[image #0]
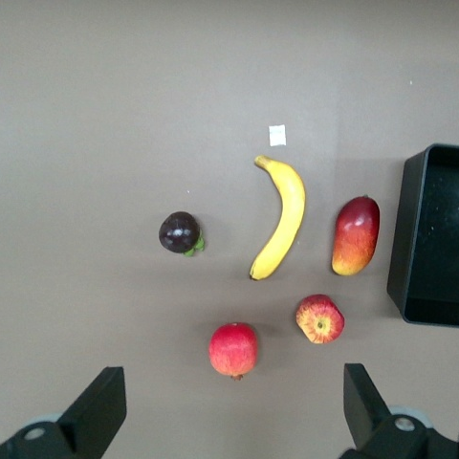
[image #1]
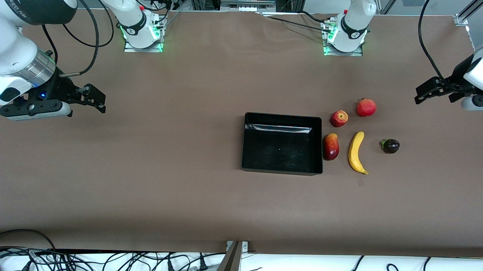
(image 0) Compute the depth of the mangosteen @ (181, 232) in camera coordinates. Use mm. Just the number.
533
